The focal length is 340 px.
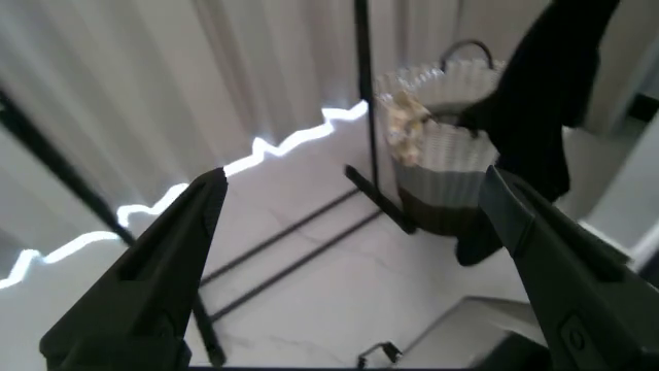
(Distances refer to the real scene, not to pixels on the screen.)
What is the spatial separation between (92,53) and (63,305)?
2.673ft

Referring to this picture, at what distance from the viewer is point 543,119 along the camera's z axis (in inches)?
20.17

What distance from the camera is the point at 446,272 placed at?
1042mm

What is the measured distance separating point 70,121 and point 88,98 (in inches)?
3.73

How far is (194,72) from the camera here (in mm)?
1158

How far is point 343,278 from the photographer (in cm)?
107.2

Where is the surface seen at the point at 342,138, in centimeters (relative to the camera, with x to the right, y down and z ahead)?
(7.3, -22.5, 153.7)

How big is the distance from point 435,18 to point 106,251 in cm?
172.6

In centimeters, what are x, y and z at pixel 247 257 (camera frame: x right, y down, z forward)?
(-27.3, 24.1, 116.8)

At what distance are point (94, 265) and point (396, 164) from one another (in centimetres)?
111.6

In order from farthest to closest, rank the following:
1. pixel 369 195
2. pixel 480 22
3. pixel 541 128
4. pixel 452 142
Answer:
pixel 480 22
pixel 369 195
pixel 452 142
pixel 541 128

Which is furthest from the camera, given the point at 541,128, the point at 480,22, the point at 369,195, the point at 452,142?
the point at 480,22

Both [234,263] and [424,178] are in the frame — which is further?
[234,263]

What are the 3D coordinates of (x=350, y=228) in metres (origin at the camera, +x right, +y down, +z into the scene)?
(0.086, 0.144, 1.203)

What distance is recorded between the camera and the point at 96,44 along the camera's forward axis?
96.4 centimetres

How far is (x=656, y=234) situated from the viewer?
819 millimetres

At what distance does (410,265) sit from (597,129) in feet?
3.416

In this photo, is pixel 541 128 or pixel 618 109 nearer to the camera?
pixel 541 128

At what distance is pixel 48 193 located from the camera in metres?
1.100

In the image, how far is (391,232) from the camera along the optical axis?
46.00 inches

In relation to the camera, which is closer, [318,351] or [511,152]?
[511,152]

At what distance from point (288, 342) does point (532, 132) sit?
31.69 inches

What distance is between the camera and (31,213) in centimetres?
111.4
